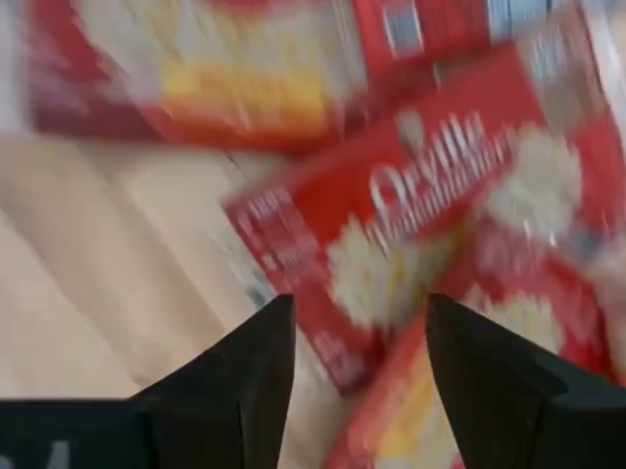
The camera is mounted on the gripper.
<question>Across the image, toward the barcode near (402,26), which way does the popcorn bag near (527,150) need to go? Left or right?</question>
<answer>Left</answer>
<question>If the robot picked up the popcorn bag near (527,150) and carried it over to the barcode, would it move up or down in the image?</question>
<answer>Up</answer>
